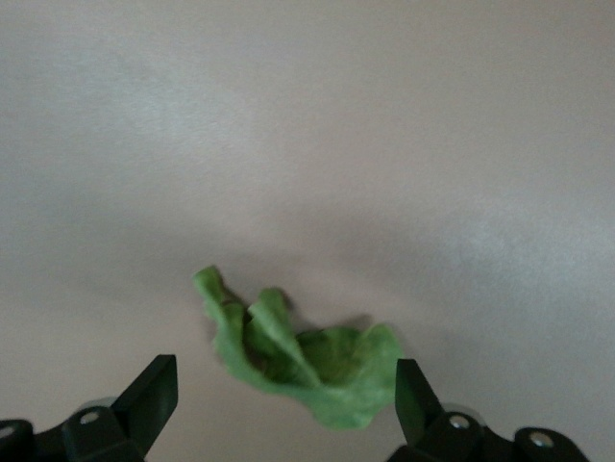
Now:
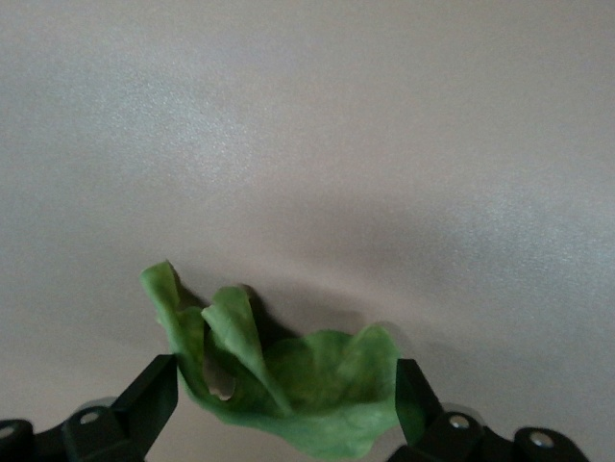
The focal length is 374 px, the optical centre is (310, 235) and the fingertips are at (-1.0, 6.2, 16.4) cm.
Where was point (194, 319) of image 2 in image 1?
[236, 312]
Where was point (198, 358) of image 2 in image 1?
[238, 343]
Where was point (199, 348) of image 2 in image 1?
[239, 335]
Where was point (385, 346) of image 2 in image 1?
[389, 341]
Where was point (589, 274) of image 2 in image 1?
[543, 294]
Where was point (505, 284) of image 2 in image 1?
[481, 298]
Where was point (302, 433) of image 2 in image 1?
[324, 403]
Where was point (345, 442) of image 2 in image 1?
[353, 413]
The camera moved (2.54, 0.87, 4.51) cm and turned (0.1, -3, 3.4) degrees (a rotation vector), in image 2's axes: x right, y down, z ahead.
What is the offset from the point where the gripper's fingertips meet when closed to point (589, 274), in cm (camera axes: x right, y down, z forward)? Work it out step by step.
Match in image 1: (543, 294)
Lens distortion: small
Corrected for the turn = (543, 294) rotated by (-0.1, 3, -3.4) degrees = (574, 282)
Parallax in x = 574 - 589 = -15 px
Pixels from centre = 574 - 310 = 264 px
Depth = (focal length * move right - pixels from centre * move ahead) / parallax = (374 * 2.54 - 264 * 4.51) / (-15) = (949.96 - 1190.64) / (-15) = -240.68 / (-15) = 16.0 cm
Right of the camera ≈ 12.1 cm
Down from the camera ≈ 1.7 cm
Offset = (right, down, depth) - fingertips = (12.1, 1.7, 16.0) - (-1.0, 6.2, 16.4) = (13.1, -4.5, -0.4) cm
Between the fingers? no
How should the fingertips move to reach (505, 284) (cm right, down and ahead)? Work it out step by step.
Match in image 1: (481, 298)
Lens distortion: small
Corrected for the turn = (481, 298) rotated by (-0.1, 3, -3.4) degrees = (509, 289)
Parallax in y = 289 - 284 = 5 px, too small to triangulate
Estimated depth ≈ 16.8 cm
Right of the camera = (x - centre x) * depth / focal length = (505 - 310) * 16.8 / 374 = 8.8 cm
Down from the camera = (y - centre y) * depth / focal length = (284 - 235) * 16.8 / 374 = 2.2 cm
Offset = (right, down, depth) - fingertips = (8.8, 2.2, 16.8) - (-1.0, 6.2, 16.4) = (9.8, -4.0, 0.4) cm
Between the fingers? no
